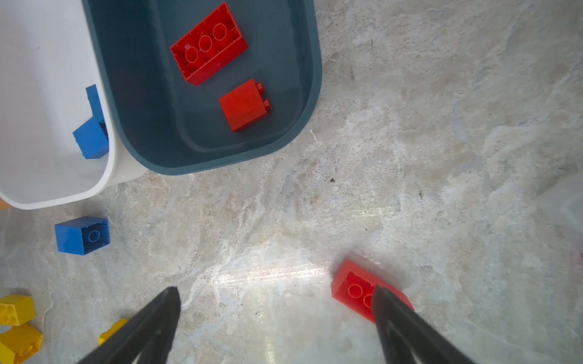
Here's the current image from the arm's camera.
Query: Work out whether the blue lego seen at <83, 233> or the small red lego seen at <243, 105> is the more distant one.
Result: The blue lego, by depth.
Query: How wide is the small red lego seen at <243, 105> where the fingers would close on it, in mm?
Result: Somewhere near 38 mm.
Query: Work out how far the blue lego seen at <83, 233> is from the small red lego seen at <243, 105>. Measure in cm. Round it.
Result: approx 23 cm
